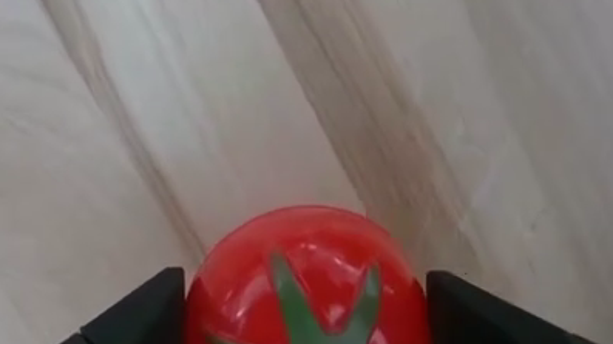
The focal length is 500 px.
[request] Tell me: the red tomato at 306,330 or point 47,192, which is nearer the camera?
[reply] The red tomato at 306,330
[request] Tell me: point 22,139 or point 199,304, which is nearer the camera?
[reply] Point 199,304
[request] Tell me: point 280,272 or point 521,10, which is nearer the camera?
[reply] Point 280,272
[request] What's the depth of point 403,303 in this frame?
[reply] About 9.8 cm
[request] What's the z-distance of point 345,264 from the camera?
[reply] About 9.5 cm
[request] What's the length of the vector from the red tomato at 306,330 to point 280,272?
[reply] About 1.2 cm
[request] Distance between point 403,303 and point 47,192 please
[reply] About 9.0 cm
